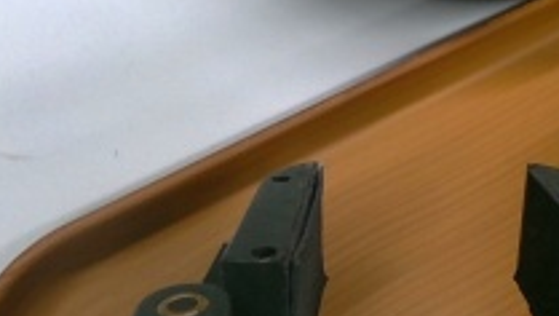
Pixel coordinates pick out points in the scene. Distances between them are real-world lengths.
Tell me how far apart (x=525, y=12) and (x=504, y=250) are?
2.66 inches

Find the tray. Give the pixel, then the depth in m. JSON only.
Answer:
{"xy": [429, 306], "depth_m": 0.138}

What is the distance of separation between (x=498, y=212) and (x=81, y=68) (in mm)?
111

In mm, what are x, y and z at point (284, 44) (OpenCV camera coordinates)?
(2, -30, 158)

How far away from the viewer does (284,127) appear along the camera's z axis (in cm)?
13.6

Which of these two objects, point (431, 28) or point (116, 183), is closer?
point (116, 183)

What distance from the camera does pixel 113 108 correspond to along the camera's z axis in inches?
5.81

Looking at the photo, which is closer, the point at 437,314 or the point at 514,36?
the point at 437,314

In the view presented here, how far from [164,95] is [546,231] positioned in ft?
0.324

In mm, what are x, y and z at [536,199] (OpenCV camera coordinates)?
(41, 7, 88)

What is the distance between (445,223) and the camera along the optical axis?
14.5cm

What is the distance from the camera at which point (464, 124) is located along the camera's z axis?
15.4cm

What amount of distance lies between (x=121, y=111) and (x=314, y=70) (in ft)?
0.162

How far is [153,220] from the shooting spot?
0.134 m

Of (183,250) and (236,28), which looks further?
(236,28)

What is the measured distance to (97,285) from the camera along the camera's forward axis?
0.430ft

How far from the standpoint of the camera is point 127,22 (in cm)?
15.5

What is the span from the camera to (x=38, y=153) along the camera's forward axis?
0.142m
